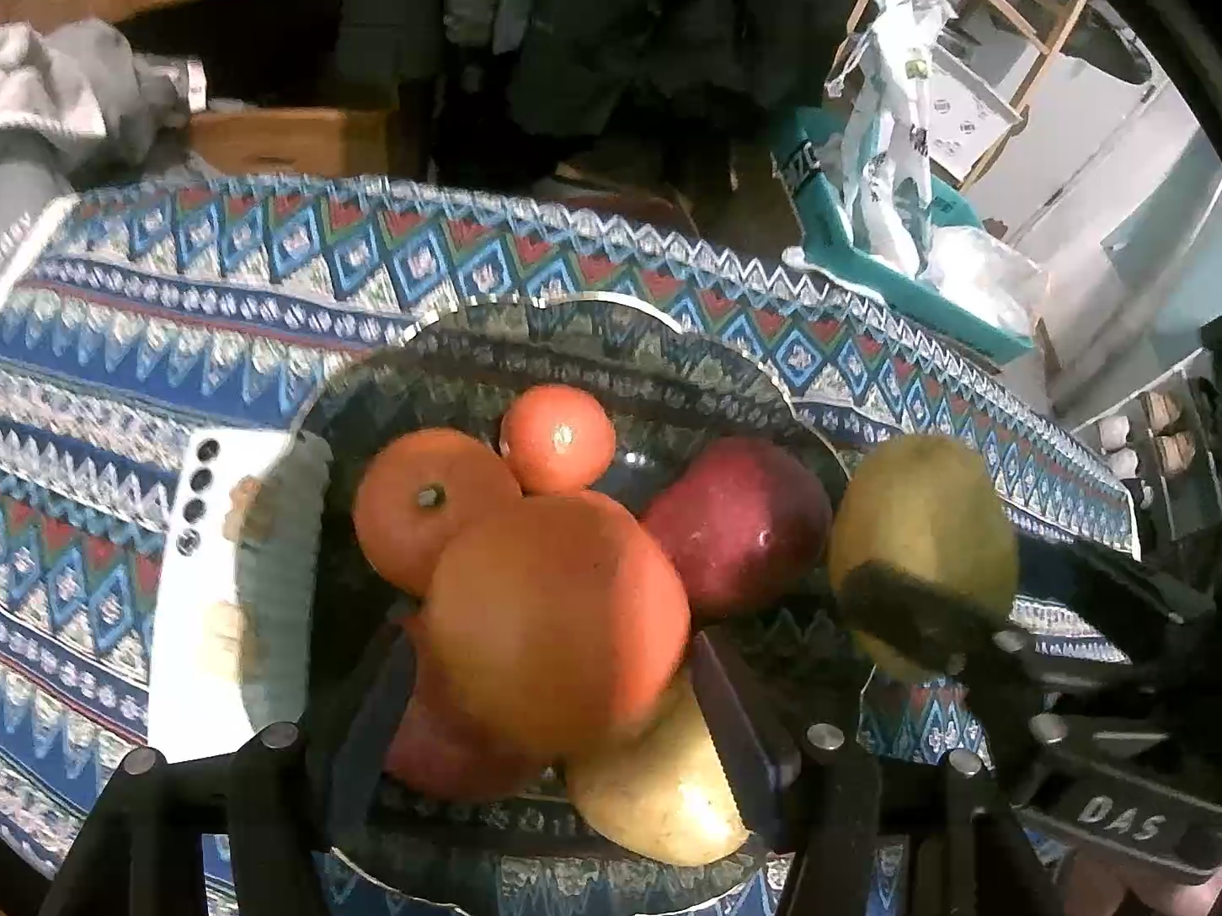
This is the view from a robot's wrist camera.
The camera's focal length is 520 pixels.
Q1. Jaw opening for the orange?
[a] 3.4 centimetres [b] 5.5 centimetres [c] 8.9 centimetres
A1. [b] 5.5 centimetres

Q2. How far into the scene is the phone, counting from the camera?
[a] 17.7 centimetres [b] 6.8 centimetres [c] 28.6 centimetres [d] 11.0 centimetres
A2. [a] 17.7 centimetres

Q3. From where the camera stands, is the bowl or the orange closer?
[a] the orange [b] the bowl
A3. [a] the orange

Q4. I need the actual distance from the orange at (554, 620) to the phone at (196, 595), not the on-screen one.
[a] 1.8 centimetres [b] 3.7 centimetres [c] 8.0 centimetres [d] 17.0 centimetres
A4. [d] 17.0 centimetres

